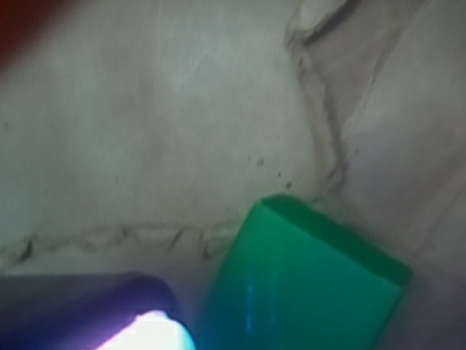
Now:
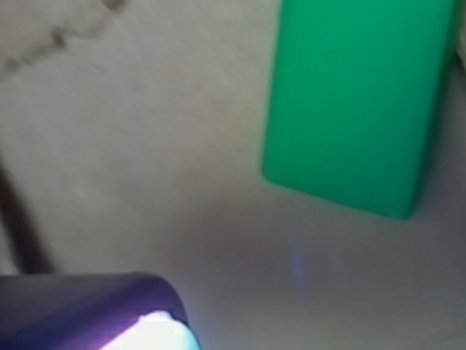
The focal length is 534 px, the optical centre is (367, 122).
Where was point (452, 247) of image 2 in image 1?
out of view
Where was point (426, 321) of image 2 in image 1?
out of view
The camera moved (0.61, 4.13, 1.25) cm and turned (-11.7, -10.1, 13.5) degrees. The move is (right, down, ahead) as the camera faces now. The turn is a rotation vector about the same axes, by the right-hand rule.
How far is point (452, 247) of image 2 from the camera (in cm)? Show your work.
Same point in image 1: out of view, so can't triangulate
Estimated depth ≈ 10.9 cm
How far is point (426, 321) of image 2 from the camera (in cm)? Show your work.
Same point in image 1: out of view, so can't triangulate
Estimated depth ≈ 11.2 cm
